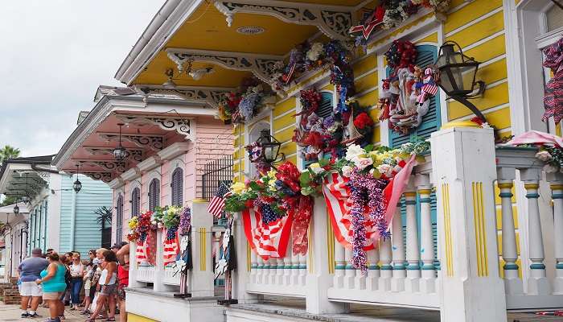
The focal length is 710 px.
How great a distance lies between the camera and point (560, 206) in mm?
4613

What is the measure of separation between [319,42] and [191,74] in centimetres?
241

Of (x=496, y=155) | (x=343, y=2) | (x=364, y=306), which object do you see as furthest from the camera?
(x=343, y=2)

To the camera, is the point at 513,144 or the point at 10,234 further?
the point at 10,234

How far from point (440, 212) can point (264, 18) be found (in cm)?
546

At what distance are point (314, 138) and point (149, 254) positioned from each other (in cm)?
432

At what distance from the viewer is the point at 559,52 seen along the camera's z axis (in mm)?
6012

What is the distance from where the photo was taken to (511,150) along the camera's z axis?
457cm

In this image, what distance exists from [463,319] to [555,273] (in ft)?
3.31

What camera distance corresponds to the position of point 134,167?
2092 cm

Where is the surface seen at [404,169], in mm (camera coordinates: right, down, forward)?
(855, 59, 4922)

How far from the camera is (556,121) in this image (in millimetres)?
5953

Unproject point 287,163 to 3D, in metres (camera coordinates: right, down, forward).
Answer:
(0.06, 0.02, 6.54)

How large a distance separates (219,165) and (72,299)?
7.60 m

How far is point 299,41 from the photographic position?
1045 cm

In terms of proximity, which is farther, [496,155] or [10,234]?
[10,234]

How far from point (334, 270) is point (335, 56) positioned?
3.71m

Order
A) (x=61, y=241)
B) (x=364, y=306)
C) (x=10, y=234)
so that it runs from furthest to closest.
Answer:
(x=10, y=234) → (x=61, y=241) → (x=364, y=306)

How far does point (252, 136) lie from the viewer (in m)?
12.8

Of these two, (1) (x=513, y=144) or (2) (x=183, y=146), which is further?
(2) (x=183, y=146)

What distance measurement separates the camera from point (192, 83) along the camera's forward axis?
1249cm

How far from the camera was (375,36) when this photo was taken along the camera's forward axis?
8.52 m

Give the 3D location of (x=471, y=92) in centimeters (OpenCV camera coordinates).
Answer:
(179, -65, 663)
